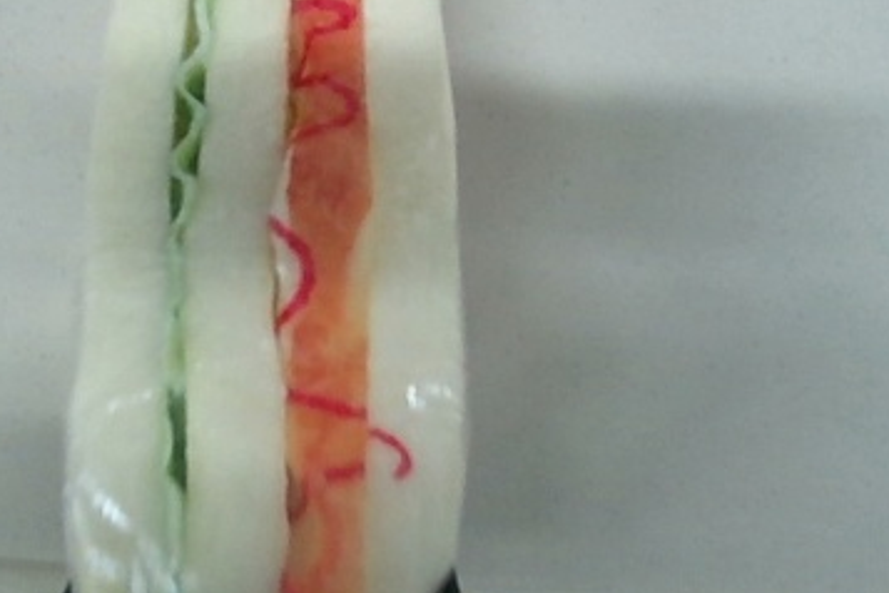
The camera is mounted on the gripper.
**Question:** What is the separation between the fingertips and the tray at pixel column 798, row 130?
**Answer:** 0.137 meters

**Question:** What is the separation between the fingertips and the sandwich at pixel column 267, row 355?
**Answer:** 0.060 meters

